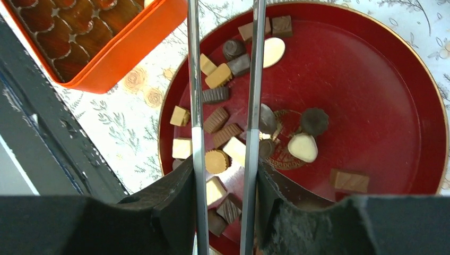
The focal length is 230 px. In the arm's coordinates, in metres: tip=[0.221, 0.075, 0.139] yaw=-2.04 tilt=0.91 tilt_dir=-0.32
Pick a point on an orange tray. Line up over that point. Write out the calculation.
Orange tray: pixel (143, 34)
Where the gripper would land: (249, 147)
Gap right in the image ≈ -0.121 m
Gap up in the image ≈ 0.136 m
Image right, in the arm's axes = (cos(yaw), sin(yaw)) = (cos(-2.04), sin(-2.04)) = (-0.452, -0.892)
Image up, in the arm's axes = (-sin(yaw), cos(yaw)) = (0.892, -0.452)
Move = gap right × image right + gap up × image up = -0.121 × (-0.452, -0.892) + 0.136 × (0.892, -0.452) = (0.176, 0.046) m
New position = tip + move = (0.221, 0.075) + (0.176, 0.046) = (0.397, 0.121) m
Distance to move = √(0.176² + 0.046²) = 0.182 m
Lined up already (within 0.02 m)? 0.182 ≥ 0.02, so no
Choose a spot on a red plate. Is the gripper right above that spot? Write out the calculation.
Red plate: pixel (349, 71)
Where the gripper would land: (249, 147)
Gap right in the image ≈ 0.115 m
Gap up in the image ≈ 0.085 m
Image right, in the arm's axes = (cos(yaw), sin(yaw)) = (cos(-2.04), sin(-2.04)) = (-0.452, -0.892)
Image up, in the arm's axes = (-sin(yaw), cos(yaw)) = (0.892, -0.452)
Move = gap right × image right + gap up × image up = 0.115 × (-0.452, -0.892) + 0.085 × (0.892, -0.452) = (0.024, -0.141) m
New position = tip + move = (0.221, 0.075) + (0.024, -0.141) = (0.245, -0.066) m
Distance to move = √(0.024² + (-0.141)²) = 0.143 m
Lined up (within 0.02 m)? 0.143 ≥ 0.02, so no
